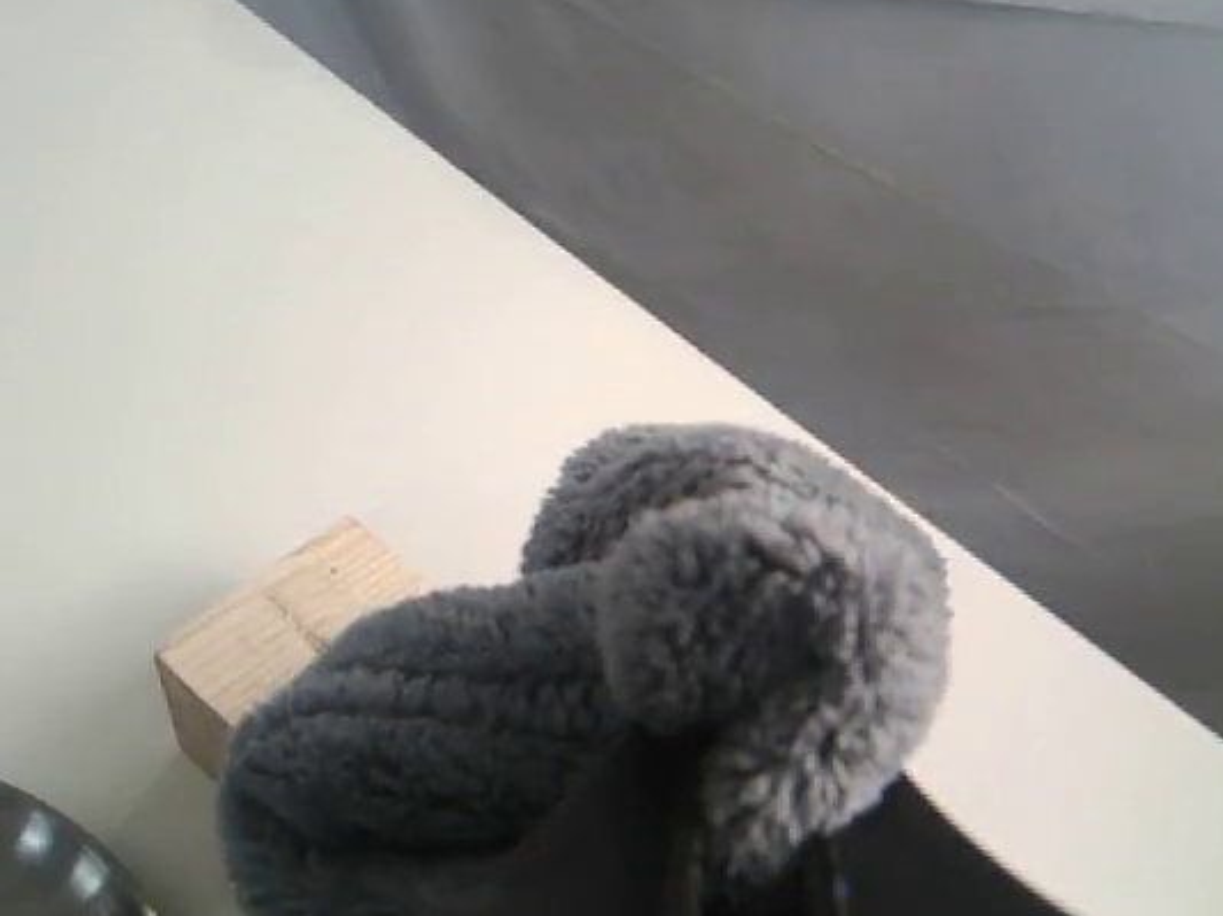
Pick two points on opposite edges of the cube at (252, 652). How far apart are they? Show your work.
Actual size ≈ 9.7 cm
Opposite edges: (174, 725), (377, 536)
Apparent size = √((377 − 174)² + (725 − 536)²) = 277 px
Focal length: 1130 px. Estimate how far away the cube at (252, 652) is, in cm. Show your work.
Distance = focal length × actual size / apparent size = 1130 × 9.7 / 277 = 39.6 cm
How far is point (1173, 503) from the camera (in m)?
1.046
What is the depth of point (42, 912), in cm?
38.6
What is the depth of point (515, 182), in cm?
130.5
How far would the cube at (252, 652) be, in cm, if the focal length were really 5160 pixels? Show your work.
Distance = focal length × actual size / apparent size = 5160 × 9.7 / 277 = 180.7 cm
